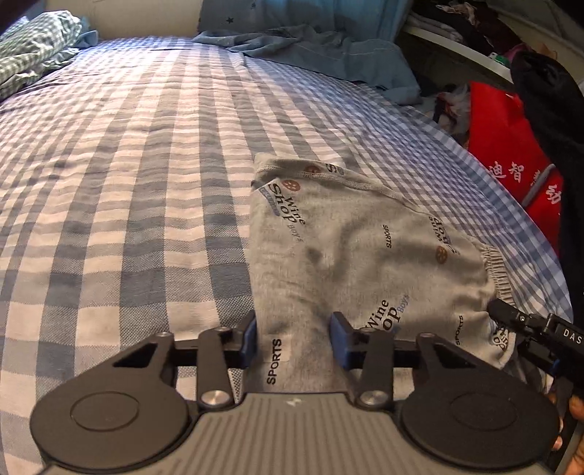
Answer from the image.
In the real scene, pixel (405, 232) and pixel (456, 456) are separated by 0.210 m, point to point.
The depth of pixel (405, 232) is 0.225 m.
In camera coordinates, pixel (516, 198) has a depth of 0.500 m.
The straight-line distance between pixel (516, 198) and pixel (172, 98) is 0.776 m.
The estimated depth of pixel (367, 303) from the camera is 0.181 m.
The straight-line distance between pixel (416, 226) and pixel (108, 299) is 0.260 m.
